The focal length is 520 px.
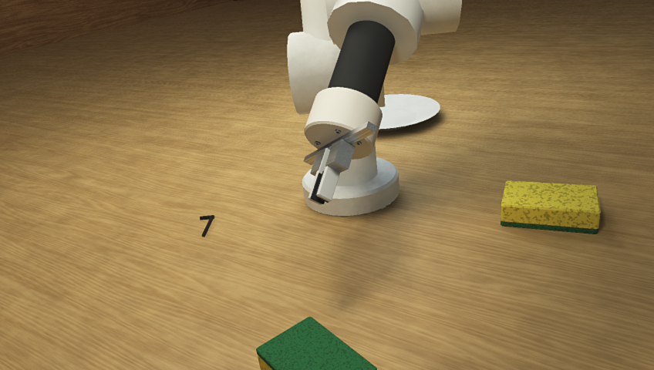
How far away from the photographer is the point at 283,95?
1.345 meters

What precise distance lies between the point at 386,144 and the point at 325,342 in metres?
0.558

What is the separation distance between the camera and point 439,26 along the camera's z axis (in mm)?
482

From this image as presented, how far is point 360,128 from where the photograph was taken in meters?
0.390

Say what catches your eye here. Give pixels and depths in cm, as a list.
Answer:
- sponge [551,206]: 62.7 cm

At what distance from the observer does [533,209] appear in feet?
2.076

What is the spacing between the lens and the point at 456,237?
0.648 metres

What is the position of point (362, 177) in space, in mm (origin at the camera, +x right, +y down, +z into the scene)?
(50, -10, 734)

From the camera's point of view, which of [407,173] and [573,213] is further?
[407,173]

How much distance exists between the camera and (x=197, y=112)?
129.7 cm

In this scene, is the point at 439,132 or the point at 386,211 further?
the point at 439,132

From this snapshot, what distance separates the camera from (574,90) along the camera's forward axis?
110.6 centimetres

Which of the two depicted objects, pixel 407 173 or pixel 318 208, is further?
pixel 407 173

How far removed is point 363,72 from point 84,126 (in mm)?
1092

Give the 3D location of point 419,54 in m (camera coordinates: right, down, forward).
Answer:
(0.284, -0.400, 1.591)

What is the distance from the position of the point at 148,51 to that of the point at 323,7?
6.000 ft

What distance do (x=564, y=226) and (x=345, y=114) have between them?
36.7 cm

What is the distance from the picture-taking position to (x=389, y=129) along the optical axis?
100.4 centimetres
